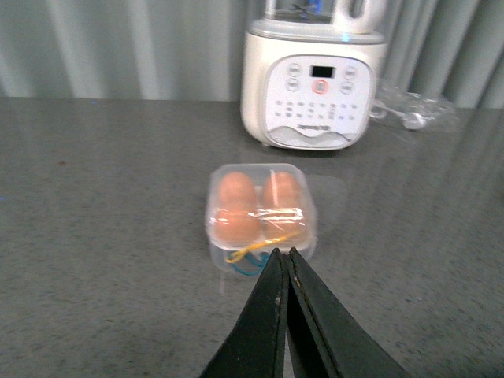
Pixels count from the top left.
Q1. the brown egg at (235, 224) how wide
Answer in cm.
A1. approximately 4.0 centimetres

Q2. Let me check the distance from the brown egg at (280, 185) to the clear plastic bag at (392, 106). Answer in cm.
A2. approximately 43.4 centimetres

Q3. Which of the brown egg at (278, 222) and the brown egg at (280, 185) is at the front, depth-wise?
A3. the brown egg at (278, 222)

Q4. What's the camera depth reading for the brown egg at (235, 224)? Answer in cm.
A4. approximately 27.1 centimetres

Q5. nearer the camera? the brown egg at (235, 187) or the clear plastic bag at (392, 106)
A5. the brown egg

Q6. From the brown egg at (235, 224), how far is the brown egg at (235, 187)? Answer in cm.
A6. approximately 5.3 centimetres

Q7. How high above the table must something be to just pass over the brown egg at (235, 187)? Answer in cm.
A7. approximately 6.2 centimetres

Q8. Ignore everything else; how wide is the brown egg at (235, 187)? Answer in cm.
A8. approximately 3.6 centimetres

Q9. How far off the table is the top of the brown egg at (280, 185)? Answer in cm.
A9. approximately 6.3 centimetres

